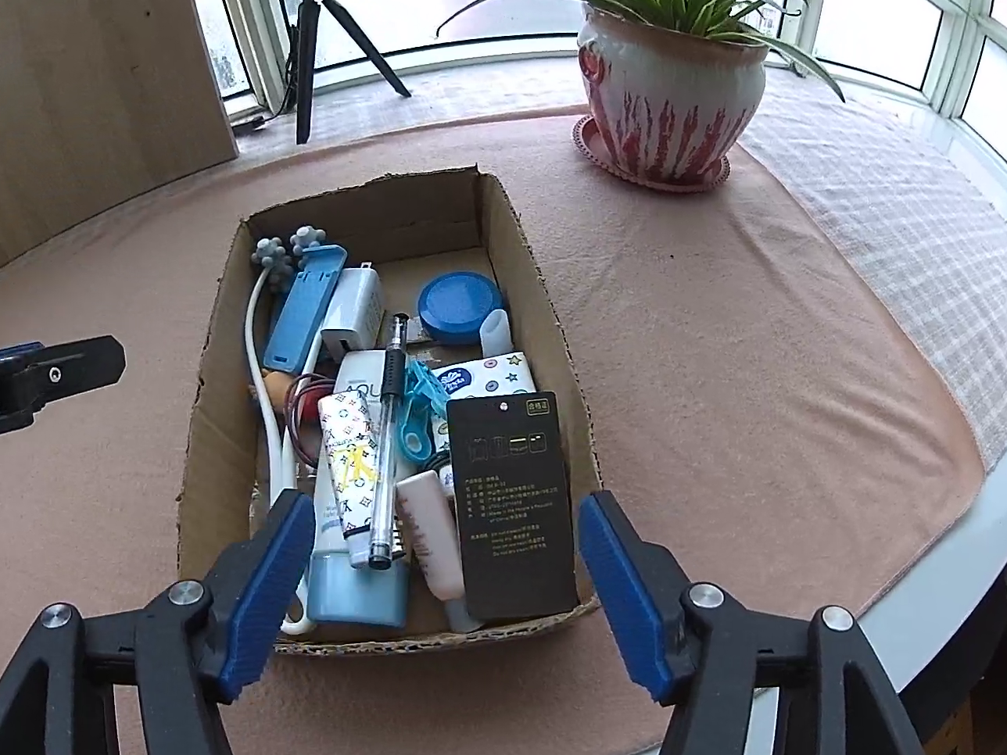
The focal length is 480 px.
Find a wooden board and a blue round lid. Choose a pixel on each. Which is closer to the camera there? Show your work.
Wooden board: pixel (118, 120), depth ≈ 39.9 cm
Blue round lid: pixel (456, 300), depth ≈ 28.3 cm
Compare the depths: 28.3 < 39.9
Answer: blue round lid
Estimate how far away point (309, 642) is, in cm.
18.9
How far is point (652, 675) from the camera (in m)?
0.062
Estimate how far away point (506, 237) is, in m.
0.276
